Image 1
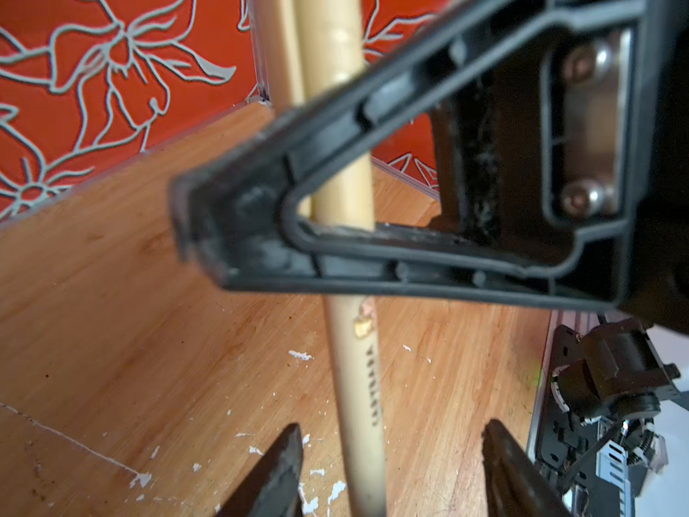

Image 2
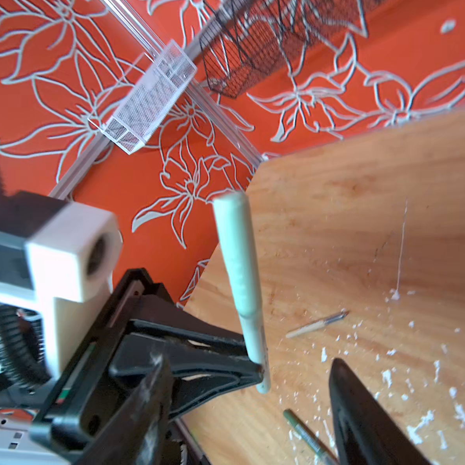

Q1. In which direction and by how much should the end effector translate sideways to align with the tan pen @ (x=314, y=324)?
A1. 113 millimeters to the right.

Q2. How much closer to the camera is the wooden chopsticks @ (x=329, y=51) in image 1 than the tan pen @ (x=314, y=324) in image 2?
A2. 401 millimeters.

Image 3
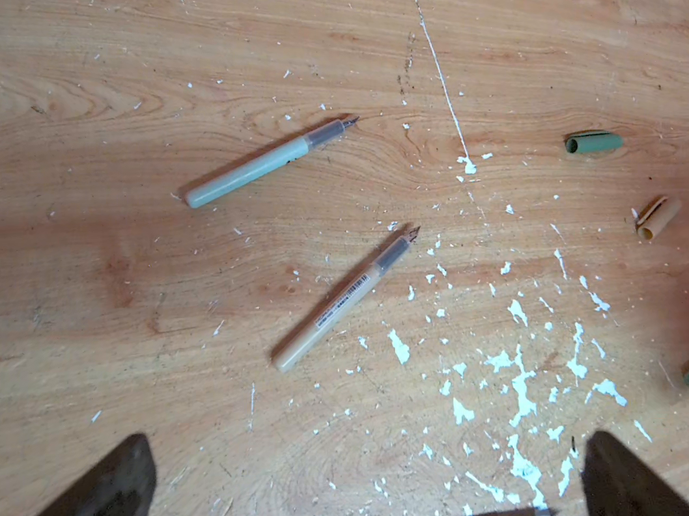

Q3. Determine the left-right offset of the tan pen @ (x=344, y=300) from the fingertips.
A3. 11 millimeters to the left.

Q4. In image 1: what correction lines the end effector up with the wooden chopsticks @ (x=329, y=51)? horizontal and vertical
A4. 9 millimeters to the left / 94 millimeters up.

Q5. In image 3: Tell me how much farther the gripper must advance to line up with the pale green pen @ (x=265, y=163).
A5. Roughly 195 millimeters.

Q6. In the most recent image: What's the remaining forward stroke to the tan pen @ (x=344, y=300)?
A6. Roughly 153 millimeters.

